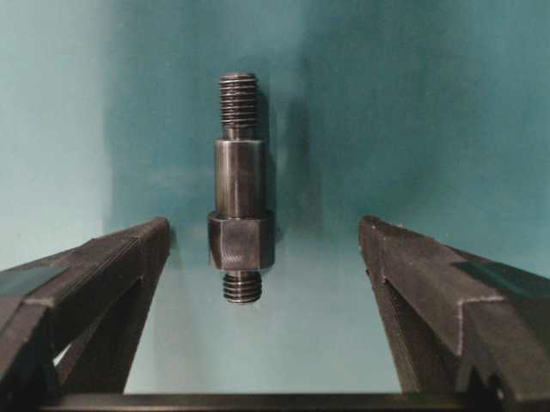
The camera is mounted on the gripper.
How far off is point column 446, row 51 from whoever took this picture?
151 millimeters
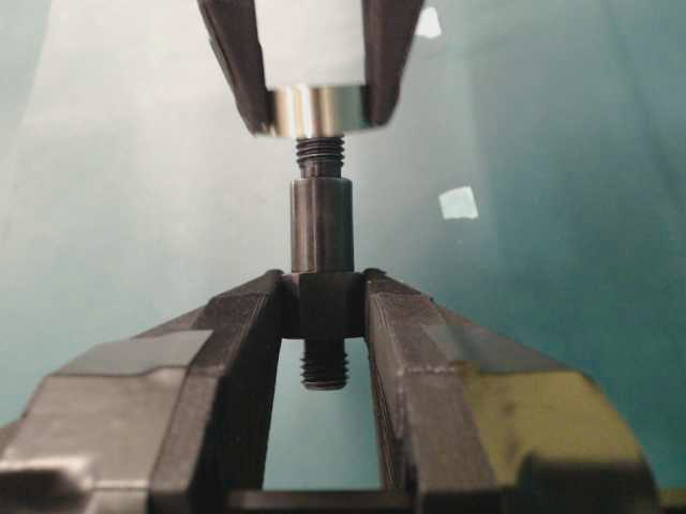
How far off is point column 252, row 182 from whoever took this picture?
235 millimeters
